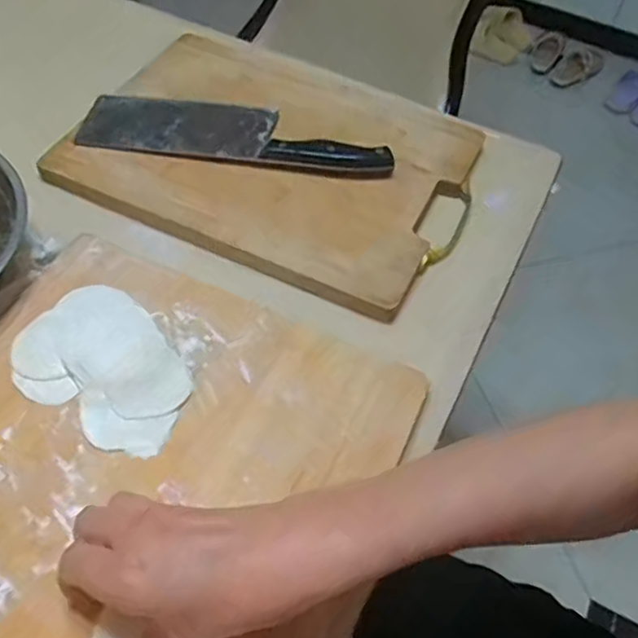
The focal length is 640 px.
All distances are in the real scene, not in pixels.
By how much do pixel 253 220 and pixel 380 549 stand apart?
0.32m

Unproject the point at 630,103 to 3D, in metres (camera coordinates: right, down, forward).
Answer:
(1.069, -0.742, 2.215)

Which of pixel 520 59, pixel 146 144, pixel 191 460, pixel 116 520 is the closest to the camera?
pixel 116 520

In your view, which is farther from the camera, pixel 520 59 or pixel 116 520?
pixel 520 59

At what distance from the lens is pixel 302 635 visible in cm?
37.5

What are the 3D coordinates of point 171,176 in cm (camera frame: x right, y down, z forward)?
(-13.2, -12.8, 57.3)

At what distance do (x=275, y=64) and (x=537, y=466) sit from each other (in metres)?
0.53

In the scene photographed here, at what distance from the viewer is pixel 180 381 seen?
1.488ft

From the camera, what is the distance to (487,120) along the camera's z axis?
98.80 inches

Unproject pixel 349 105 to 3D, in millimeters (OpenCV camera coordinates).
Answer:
(30, -215, 647)

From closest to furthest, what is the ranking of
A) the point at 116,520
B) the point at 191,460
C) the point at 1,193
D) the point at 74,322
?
the point at 116,520 < the point at 191,460 < the point at 74,322 < the point at 1,193

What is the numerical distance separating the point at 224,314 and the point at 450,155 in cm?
28.9

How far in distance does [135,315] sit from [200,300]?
0.05m

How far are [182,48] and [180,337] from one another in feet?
1.24

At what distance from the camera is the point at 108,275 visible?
19.83 inches

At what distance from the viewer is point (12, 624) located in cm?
36.1

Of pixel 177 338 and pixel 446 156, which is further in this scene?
pixel 446 156

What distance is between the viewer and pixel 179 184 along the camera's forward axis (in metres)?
0.57

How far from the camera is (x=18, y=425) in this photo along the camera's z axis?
0.43m

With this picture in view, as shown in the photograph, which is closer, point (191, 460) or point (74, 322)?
point (191, 460)

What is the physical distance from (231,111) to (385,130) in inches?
5.97

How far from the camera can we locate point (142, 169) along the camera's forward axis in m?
0.58

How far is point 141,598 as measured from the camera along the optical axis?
0.987 ft
